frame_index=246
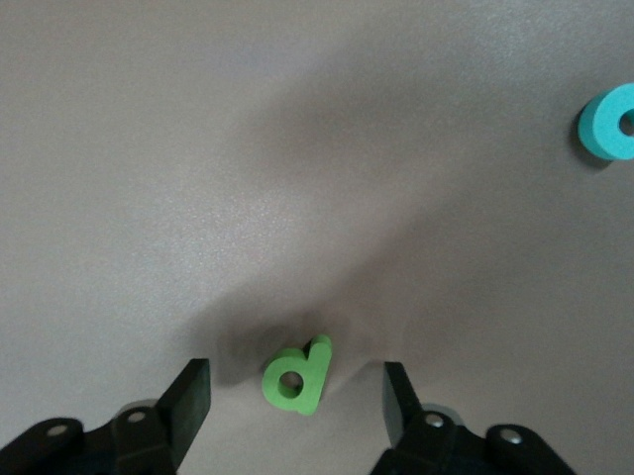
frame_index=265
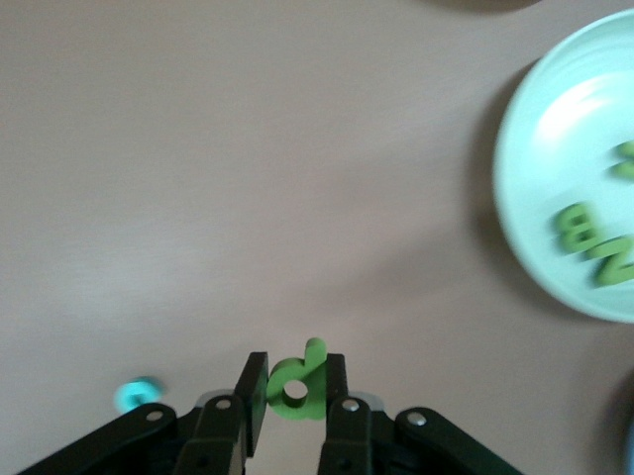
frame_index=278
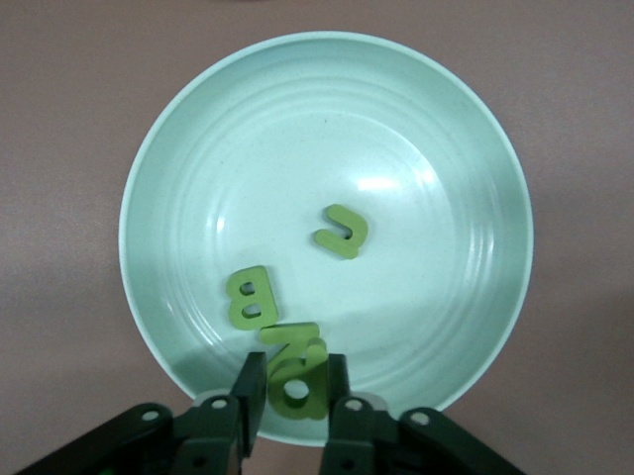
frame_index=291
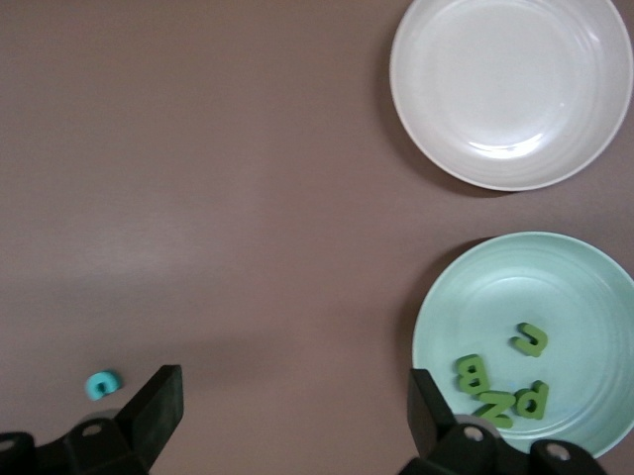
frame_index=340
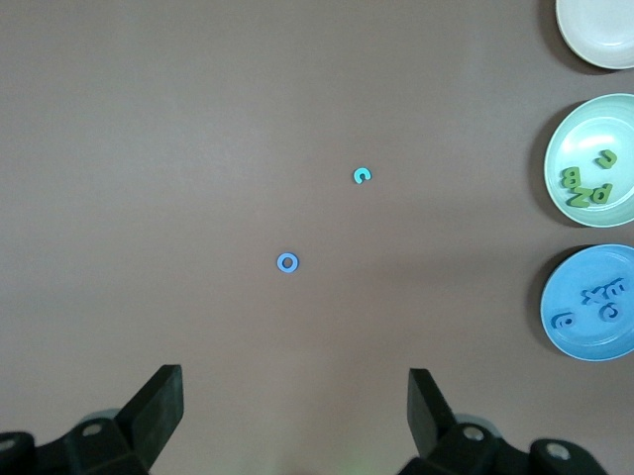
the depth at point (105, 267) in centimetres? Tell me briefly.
Roughly 63.4 centimeters from the viewpoint.
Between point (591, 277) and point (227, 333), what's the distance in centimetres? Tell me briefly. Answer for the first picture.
Best guess: 14.5 centimeters.
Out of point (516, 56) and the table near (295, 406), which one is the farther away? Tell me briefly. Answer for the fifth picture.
the table near (295, 406)
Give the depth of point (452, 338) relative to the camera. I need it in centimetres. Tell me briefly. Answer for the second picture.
Around 27.4 centimeters.
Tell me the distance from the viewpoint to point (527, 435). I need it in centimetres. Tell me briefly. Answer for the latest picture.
67.9 centimeters, roughly.
